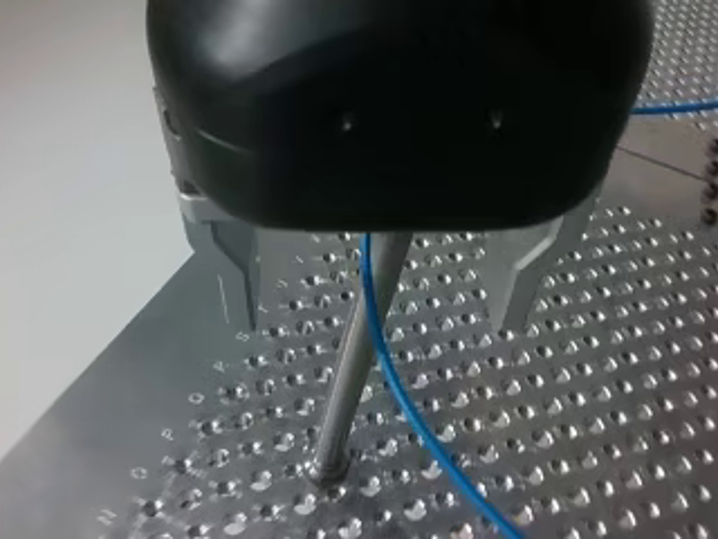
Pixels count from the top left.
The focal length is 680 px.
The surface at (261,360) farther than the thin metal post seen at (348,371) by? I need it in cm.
~8.4 cm
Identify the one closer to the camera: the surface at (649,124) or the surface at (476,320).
the surface at (476,320)
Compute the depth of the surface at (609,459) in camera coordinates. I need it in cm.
~30.8 cm
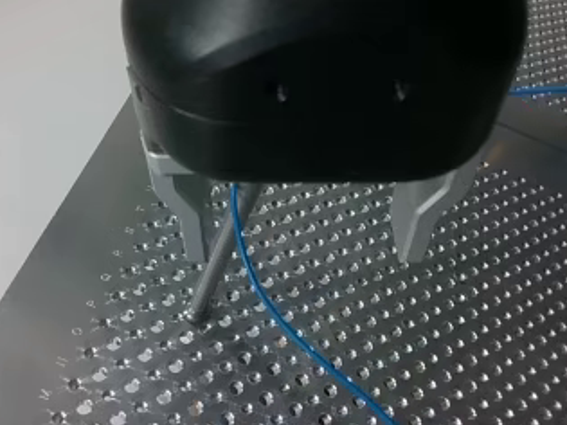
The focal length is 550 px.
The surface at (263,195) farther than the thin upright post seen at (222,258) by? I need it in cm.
~13.4 cm
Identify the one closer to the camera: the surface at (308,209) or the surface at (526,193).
the surface at (308,209)
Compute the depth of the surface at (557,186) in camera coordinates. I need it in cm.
~55.2 cm
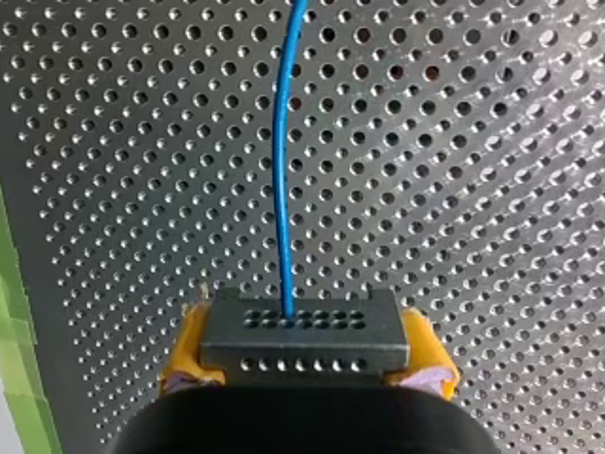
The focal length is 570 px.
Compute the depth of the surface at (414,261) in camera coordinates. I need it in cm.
~39.0 cm
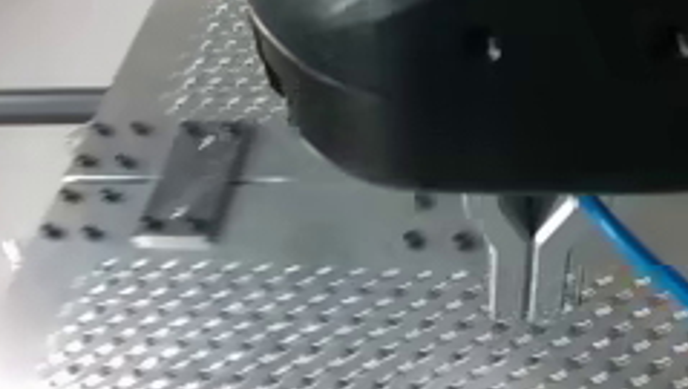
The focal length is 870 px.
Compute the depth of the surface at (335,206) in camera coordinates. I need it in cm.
~53.9 cm
